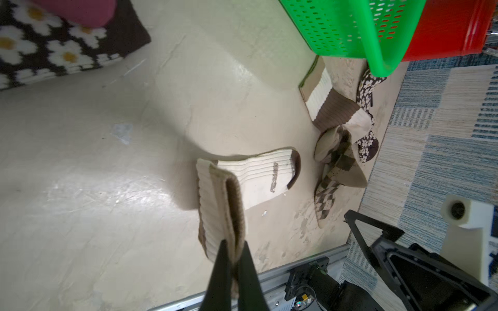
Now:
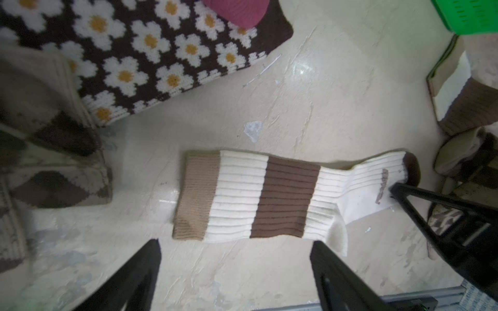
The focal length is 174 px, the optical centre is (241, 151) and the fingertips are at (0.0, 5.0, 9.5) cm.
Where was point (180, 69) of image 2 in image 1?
out of view
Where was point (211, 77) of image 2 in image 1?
[39, 76]
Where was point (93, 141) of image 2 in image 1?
out of view
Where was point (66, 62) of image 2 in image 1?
out of view
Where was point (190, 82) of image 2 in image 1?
[4, 81]
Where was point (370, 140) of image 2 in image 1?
[256, 137]
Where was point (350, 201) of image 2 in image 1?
[247, 189]
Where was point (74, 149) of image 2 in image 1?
out of view
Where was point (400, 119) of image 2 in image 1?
[282, 120]
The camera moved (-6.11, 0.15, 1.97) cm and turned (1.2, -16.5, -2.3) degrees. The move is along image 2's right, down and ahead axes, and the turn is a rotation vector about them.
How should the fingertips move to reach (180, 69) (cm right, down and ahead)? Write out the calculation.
In image 1: out of view, so can't triangulate
Estimated depth ≈ 10.2 cm
Right of the camera ≈ -3.5 cm
Down from the camera ≈ -4.5 cm
Offset = (right, down, depth) − fingertips = (-3.5, -4.5, 10.2) − (0.0, 5.0, 9.5) = (-3.5, -9.5, 0.7) cm
Between the fingers? no
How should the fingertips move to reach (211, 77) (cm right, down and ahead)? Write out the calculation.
In image 1: (39, 76)
Lens distortion: small
Corrected for the turn = (39, 76) rotated by (-1.2, 16.5, 2.3) degrees = (132, 91)
Disparity in x = 132 − 211 = -79 px
Pixels from centre = 132 − 241 = -109 px
Depth = (focal length × move right − pixels from centre × move ahead) ÷ disparity = (174 × (-6.11) − (-109) × 1.97) ÷ (-79) = (-1063.14 − (-214.73)) ÷ (-79) = -848.41 ÷ (-79) = 10.7 cm
Right of the camera ≈ -1.8 cm
Down from the camera ≈ -4.3 cm
Offset = (right, down, depth) − fingertips = (-1.8, -4.3, 10.7) − (0.0, 5.0, 9.5) = (-1.8, -9.3, 1.2) cm
Between the fingers? no
